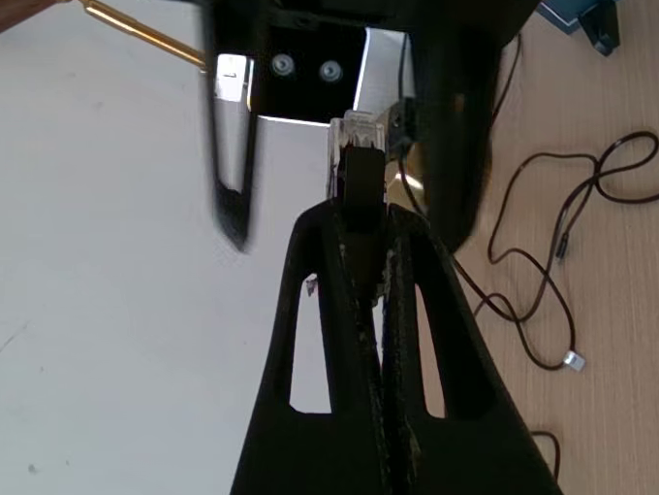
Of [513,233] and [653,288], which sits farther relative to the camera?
[513,233]

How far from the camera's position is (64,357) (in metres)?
0.51

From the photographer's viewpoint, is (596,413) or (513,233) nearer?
(596,413)

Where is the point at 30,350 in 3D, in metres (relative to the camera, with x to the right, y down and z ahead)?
(-0.244, 0.084, 0.502)

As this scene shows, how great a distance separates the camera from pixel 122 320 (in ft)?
1.80

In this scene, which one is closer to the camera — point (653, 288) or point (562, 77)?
point (653, 288)

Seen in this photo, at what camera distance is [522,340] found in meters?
0.57

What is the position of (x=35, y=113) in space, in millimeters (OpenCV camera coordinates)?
(-273, -124, 573)

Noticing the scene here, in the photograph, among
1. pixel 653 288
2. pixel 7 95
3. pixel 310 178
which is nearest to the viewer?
pixel 653 288

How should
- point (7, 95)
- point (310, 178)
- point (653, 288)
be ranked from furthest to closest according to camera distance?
point (310, 178)
point (7, 95)
point (653, 288)

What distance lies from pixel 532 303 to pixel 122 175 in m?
0.40

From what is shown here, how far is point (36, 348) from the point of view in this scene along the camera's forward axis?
50.5 centimetres

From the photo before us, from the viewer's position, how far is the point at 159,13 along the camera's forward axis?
0.69m

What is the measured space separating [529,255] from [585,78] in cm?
20.1

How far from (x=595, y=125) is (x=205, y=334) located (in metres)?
0.41

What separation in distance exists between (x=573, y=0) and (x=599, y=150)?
0.560ft

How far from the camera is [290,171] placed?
70.4cm

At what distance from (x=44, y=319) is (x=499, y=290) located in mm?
415

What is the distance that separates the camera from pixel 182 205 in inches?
24.39

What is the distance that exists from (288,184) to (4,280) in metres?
0.30

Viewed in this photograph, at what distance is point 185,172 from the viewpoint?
63.4 cm

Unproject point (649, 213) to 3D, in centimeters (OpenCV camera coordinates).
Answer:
(25.0, -2.7, 50.6)

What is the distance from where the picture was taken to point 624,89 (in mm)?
579
